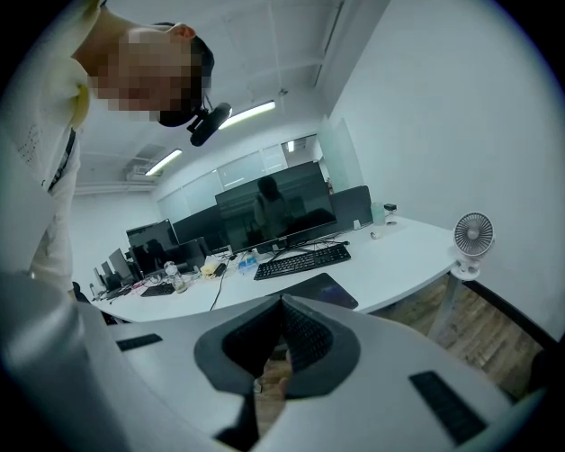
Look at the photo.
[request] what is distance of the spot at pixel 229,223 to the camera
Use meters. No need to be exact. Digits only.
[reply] 0.74
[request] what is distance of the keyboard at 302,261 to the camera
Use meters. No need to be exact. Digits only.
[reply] 0.59
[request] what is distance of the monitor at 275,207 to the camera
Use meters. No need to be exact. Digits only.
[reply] 0.71
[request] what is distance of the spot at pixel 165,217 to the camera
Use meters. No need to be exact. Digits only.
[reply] 3.30
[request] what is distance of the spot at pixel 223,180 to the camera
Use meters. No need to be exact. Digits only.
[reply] 3.07
